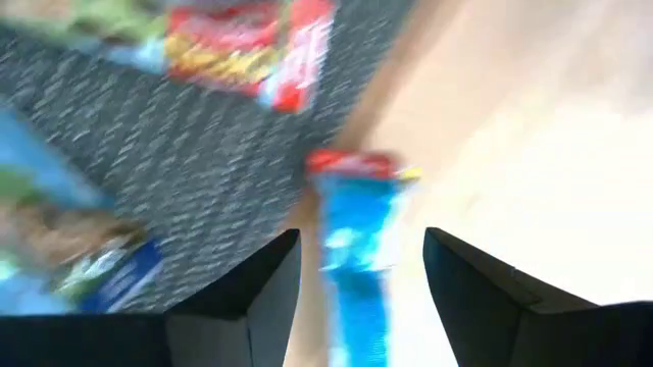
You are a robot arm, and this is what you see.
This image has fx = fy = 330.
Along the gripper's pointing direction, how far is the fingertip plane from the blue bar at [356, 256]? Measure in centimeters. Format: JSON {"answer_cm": 1.8}
